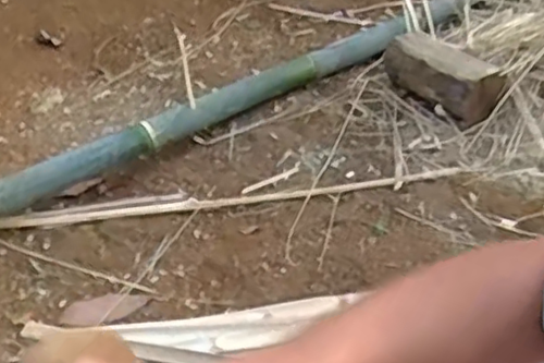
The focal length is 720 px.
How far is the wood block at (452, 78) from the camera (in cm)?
162.6
